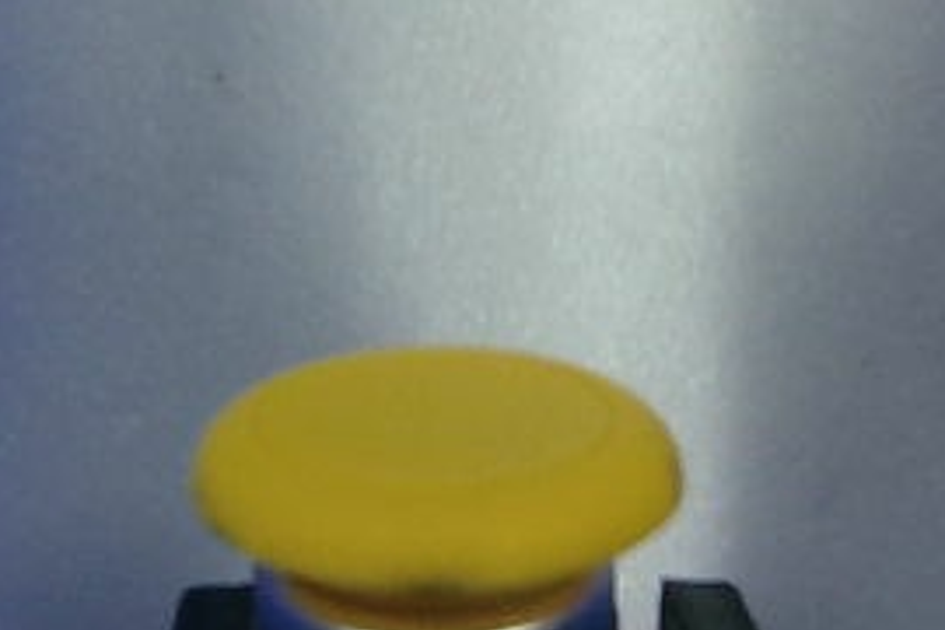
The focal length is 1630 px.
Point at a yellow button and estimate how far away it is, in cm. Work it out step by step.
Pixel: (425, 481)
Endpoints: (194, 484), (677, 484)
Span in the image = 677 - 194 = 483 px
Actual span ~ 4.3 cm
Distance from the camera = focal length * actual span / span in the image = 1630 * 4.3 / 483 = 14.5 cm
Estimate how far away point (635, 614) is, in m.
0.19
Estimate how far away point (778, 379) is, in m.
0.19
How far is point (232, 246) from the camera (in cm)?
19.1
